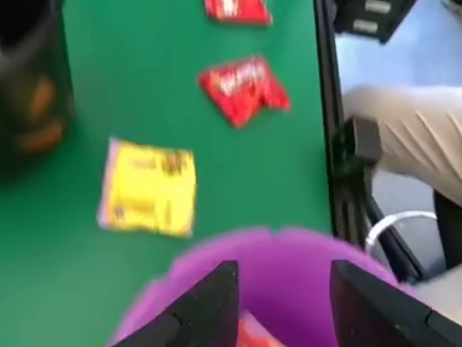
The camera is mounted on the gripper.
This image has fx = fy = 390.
* **d(the yellow candy packet at (150, 181), the purple bucket at (284, 258)) (centimeters):** 16.9
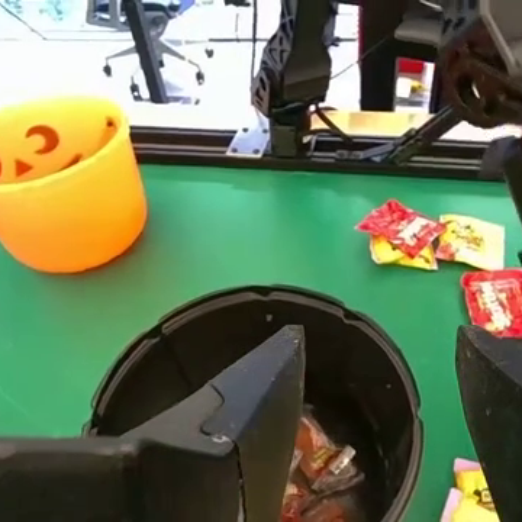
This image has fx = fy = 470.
* **d(the yellow Sour Patch packet at (470, 245), the red packet at (499, 292)) (centimeters):** 6.7
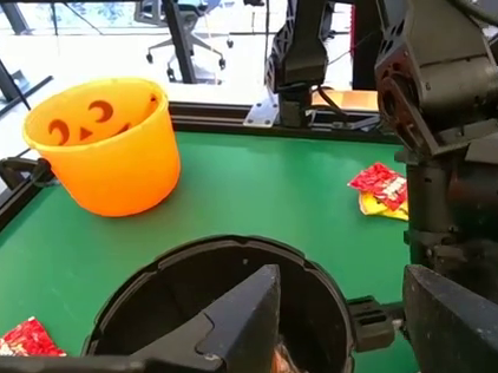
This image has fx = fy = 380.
* **d(the bucket at (97, 129), the red packet at (378, 181)) (centimeters):** 41.1
